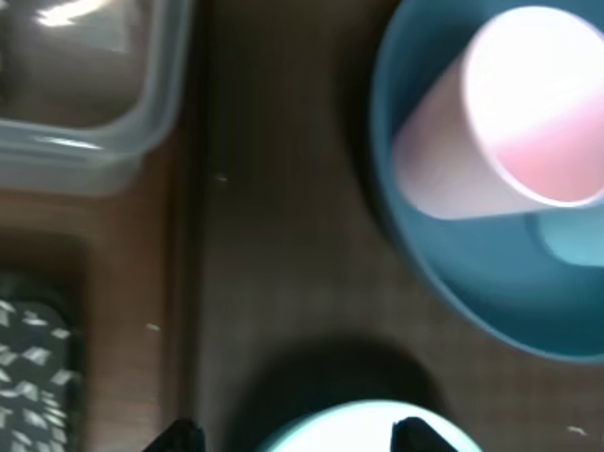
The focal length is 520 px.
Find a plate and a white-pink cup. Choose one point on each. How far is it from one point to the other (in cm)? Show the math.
Plate: at (579, 314), depth ~ 26.5 cm
White-pink cup: at (518, 140), depth ~ 24.4 cm
Difference in the image plane ~ 9.4 cm
Depth difference = 26.5 - 24.4 = 2.1 cm
Distance = sqrt(difference in the image plane**2 + depth difference**2) = sqrt(9.4**2 + 2.1**2) = 9.6 cm
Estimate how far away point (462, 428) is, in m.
0.261
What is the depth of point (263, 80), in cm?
25.0
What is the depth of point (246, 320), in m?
0.236
